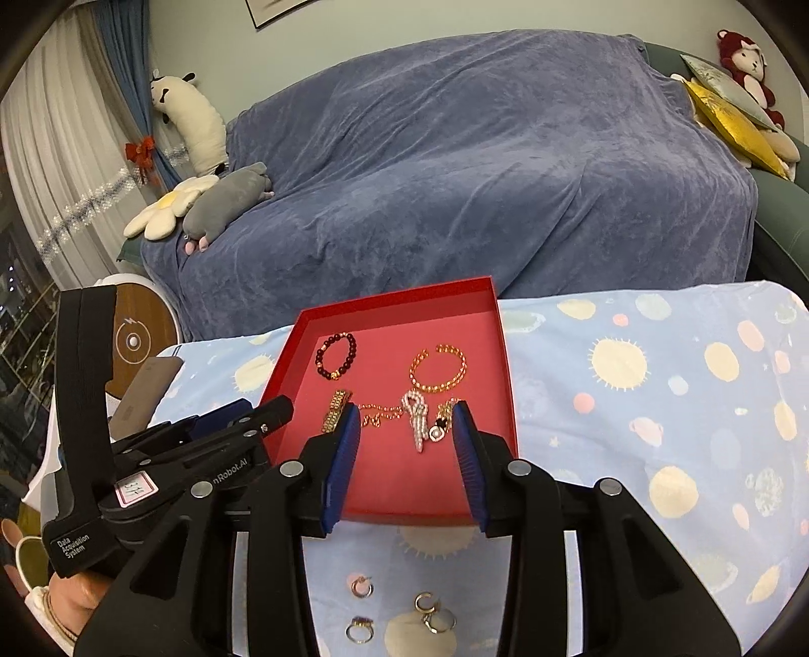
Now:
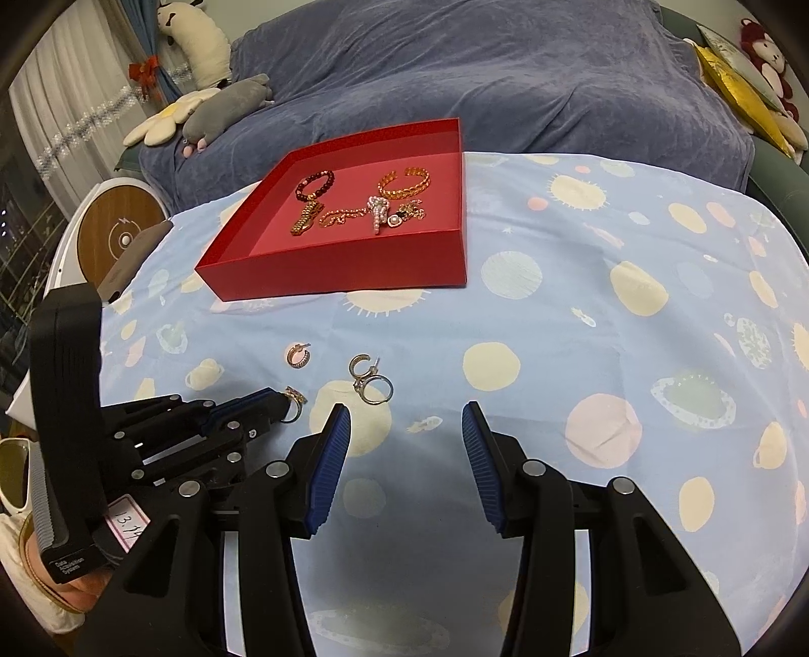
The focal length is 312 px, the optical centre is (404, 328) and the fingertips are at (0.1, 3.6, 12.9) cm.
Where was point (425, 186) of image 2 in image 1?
[463, 375]
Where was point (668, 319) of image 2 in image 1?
[695, 522]
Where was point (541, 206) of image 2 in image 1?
[587, 408]
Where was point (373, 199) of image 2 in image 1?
[410, 401]
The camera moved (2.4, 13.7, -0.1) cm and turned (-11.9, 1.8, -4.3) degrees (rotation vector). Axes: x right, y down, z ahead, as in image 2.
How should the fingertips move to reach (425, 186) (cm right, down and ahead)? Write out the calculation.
Same point in image 1: (463, 375)
Lens distortion: too large to triangulate
Depth by eye ~ 30.6 cm
Right of the camera ~ 2.2 cm
Down from the camera ~ -15.0 cm
From the fingertips = (right, down, depth) - fingertips = (2.2, -15.0, 30.6) - (0.1, 3.6, 12.9) = (2.1, -18.6, 17.7) cm
Between the fingers? no
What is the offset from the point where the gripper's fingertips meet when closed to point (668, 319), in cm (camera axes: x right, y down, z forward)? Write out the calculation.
Same point in image 1: (695, 522)
Lens distortion: too large to triangulate
Depth by eye ~ 16.0 cm
Right of the camera ~ 18.4 cm
Down from the camera ~ -0.6 cm
From the fingertips = (right, down, depth) - fingertips = (18.4, -0.6, 16.0) - (0.1, 3.6, 12.9) = (18.3, -4.2, 3.1) cm
Between the fingers? no
